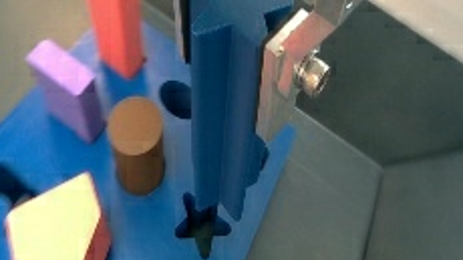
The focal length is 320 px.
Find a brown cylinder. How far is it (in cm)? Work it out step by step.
Pixel: (135, 127)
Edge pixels: (114, 147), (162, 144)
Size in the image = sqrt((162 - 114)**2 + (147 - 144)**2) = 48 px
Real size ~ 3.5 cm
Depth = focal length * real size / size in the image = 320 * 3.5 / 48 = 23.3 cm
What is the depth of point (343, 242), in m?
0.324
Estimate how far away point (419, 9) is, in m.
0.065
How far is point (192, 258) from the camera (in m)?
0.249
